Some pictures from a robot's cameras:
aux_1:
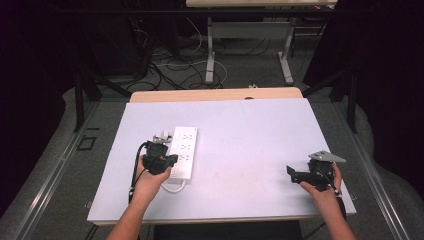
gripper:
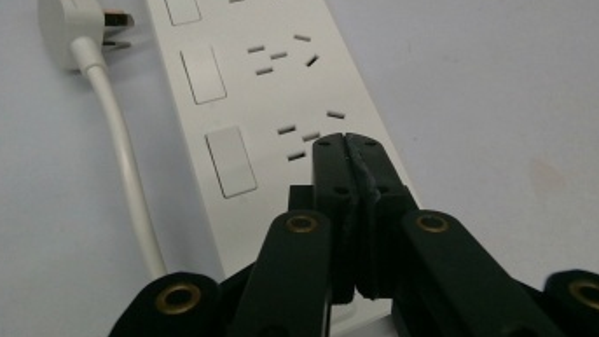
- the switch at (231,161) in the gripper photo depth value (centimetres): 15
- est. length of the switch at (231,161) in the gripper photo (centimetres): 3
